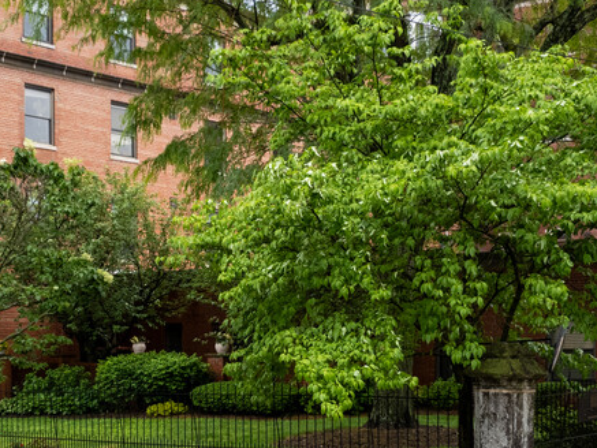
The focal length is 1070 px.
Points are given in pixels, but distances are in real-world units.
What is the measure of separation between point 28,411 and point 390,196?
60.3ft

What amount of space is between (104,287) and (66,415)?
3235mm

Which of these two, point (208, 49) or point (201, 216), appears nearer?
point (201, 216)

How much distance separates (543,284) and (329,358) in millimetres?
2346

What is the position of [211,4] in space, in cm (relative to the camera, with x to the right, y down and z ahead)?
(-138, -345, 1675)

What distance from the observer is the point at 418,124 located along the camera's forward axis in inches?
454

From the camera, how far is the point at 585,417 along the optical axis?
14.3 metres

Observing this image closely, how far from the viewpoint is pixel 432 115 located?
1119 centimetres

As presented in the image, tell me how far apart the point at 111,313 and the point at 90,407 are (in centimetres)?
298

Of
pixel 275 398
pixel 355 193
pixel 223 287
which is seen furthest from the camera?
pixel 223 287

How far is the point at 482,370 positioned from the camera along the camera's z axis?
12387mm

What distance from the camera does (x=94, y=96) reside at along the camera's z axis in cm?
3561

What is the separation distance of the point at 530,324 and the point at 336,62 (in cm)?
394

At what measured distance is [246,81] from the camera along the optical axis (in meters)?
13.0

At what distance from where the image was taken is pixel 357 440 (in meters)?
16.7

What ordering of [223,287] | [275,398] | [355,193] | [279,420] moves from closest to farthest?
[355,193] → [275,398] → [279,420] → [223,287]

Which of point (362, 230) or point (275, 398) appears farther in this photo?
point (275, 398)

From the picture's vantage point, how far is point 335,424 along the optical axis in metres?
18.2

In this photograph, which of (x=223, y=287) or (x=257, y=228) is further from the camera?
(x=223, y=287)

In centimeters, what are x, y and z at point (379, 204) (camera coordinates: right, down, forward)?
(77, -19, 1025)

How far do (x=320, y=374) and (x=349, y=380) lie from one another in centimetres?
28

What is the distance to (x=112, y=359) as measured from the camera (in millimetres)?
26738

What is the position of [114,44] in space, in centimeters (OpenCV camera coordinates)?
(-297, -289, 1715)
